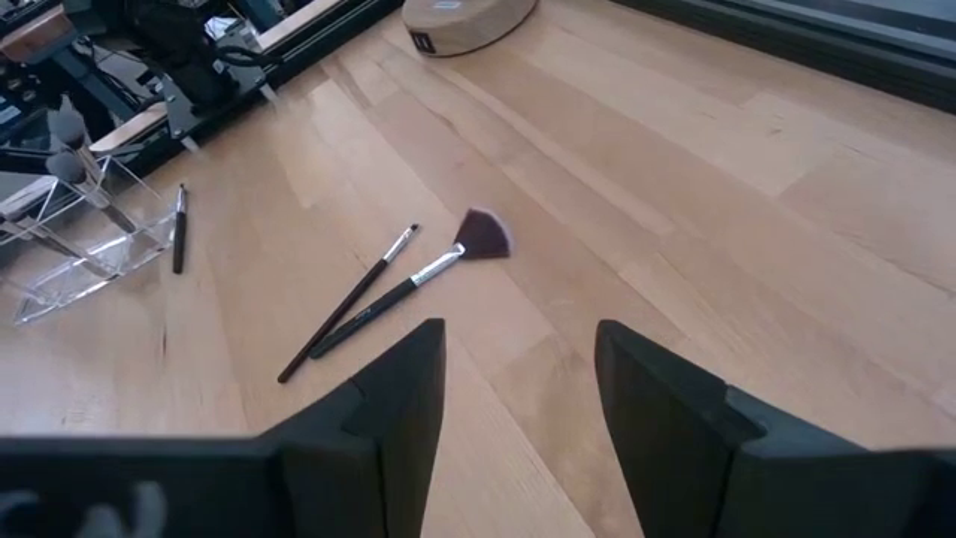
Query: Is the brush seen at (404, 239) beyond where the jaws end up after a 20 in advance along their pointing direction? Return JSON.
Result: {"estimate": false}
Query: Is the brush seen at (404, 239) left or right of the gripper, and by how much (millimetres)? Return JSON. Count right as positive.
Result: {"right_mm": -62}
